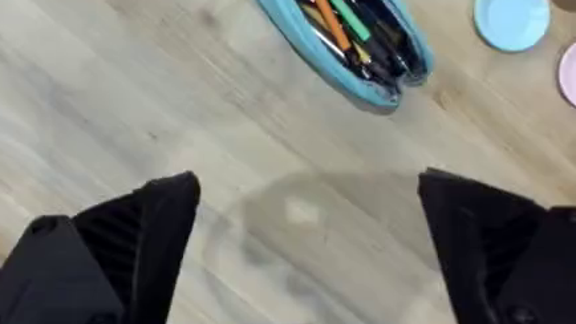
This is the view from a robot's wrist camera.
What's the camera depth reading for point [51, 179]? 19.4 in.
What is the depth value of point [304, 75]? 19.6 in.
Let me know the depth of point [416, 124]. 19.8 in.
